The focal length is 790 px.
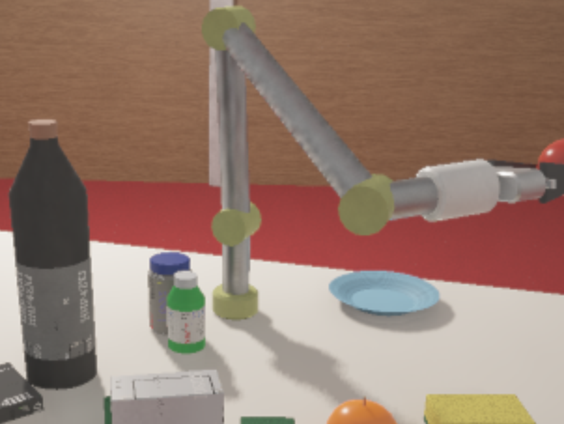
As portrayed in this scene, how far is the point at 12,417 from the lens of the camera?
83.6 cm

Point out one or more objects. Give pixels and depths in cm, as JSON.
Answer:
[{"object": "sponge", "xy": [479, 423], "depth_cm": 82.1}]

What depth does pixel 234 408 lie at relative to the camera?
2.913 ft

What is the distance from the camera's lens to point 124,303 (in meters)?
1.16

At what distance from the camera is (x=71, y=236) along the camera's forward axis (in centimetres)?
86.7

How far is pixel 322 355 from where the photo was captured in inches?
40.35
